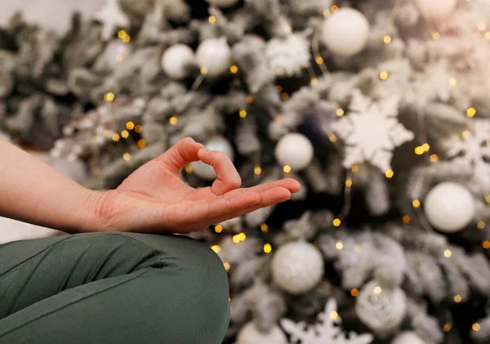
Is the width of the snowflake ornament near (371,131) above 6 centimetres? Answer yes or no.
Yes.
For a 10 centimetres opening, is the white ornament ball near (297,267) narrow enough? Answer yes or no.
Yes.
